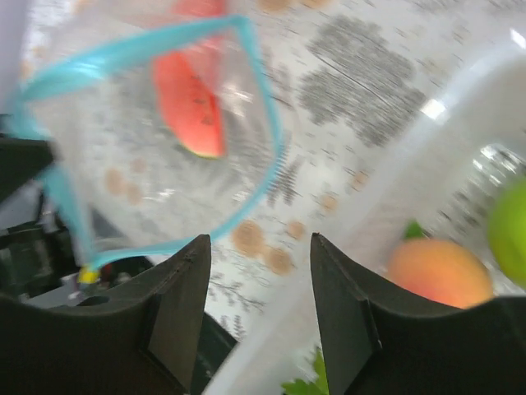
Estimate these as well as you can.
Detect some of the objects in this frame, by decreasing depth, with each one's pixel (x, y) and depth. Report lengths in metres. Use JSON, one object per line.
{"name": "blue-rimmed mesh bag", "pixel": [165, 133], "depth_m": 0.377}
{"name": "green leaf", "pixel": [413, 230], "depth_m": 0.256}
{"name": "red toy fruit slice", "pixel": [191, 112], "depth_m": 0.254}
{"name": "clear plastic bin", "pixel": [467, 143], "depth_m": 0.238}
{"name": "orange peach", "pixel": [442, 271], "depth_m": 0.195}
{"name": "green apple", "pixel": [506, 230], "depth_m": 0.177}

